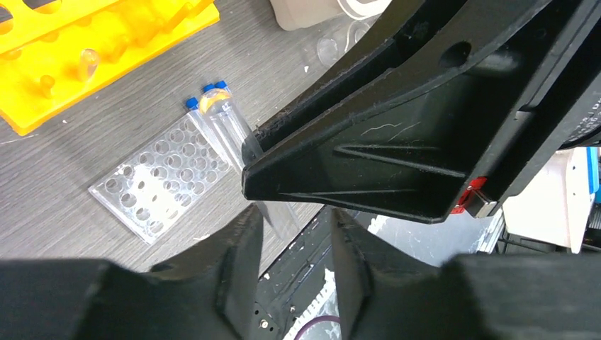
To drag the blue screw cap @ (193, 102) across to the yellow tube rack @ (76, 42), does it go up or down in the image?
=> up
To get the blue screw cap @ (193, 102) over to the yellow tube rack @ (76, 42), would it have to go right or left in the image?
=> left
